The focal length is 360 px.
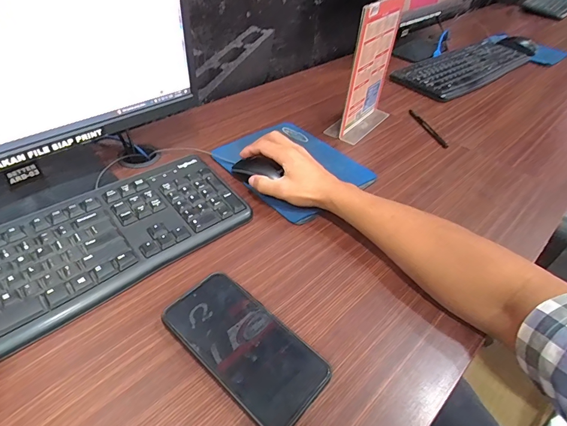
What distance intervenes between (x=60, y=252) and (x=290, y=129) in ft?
1.353

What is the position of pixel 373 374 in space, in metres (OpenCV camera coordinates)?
(0.084, 0.152, 0.343)

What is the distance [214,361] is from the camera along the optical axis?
0.334m

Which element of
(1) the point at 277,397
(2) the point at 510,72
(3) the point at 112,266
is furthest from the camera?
(2) the point at 510,72

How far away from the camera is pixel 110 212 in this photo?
0.440 metres

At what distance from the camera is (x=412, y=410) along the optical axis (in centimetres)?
32.2

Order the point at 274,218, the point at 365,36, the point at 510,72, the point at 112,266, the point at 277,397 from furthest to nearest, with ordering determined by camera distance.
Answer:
the point at 510,72, the point at 365,36, the point at 274,218, the point at 112,266, the point at 277,397

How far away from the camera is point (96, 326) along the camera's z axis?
0.359 m

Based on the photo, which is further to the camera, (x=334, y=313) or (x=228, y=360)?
(x=334, y=313)

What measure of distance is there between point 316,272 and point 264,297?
0.070m

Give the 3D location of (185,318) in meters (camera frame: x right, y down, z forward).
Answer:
(-0.097, 0.105, 0.360)

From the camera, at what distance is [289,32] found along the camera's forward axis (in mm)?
833

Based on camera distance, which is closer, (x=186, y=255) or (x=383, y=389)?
(x=383, y=389)

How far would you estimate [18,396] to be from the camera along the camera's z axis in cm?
30.8

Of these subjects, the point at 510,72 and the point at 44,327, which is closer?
the point at 44,327

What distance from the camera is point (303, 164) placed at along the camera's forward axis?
478 mm

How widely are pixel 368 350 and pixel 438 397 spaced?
0.232ft

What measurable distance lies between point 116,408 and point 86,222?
0.215m

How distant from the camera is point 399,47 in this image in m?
1.123

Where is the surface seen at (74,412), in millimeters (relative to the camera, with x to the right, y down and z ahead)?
(-173, 165, 301)

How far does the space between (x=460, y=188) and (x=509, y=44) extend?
903 millimetres

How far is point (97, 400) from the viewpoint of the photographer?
1.013 ft

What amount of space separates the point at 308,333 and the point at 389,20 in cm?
51.2
